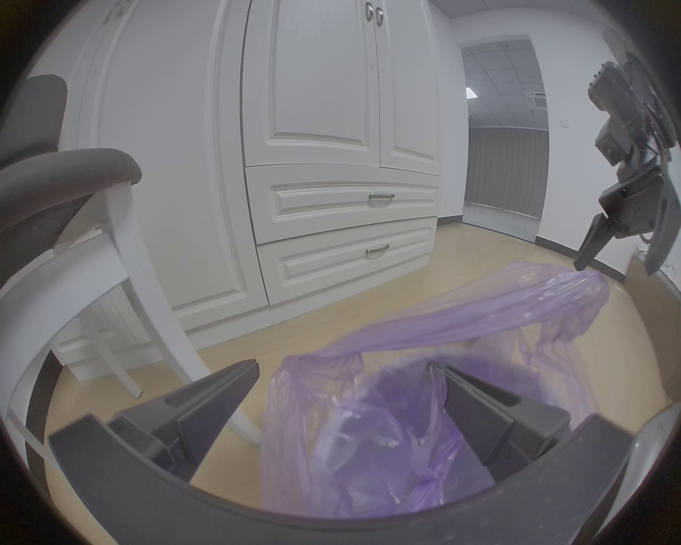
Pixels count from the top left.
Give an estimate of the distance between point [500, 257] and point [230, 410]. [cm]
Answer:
152.1
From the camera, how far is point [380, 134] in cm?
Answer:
48.3
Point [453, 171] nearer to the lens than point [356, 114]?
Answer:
No.
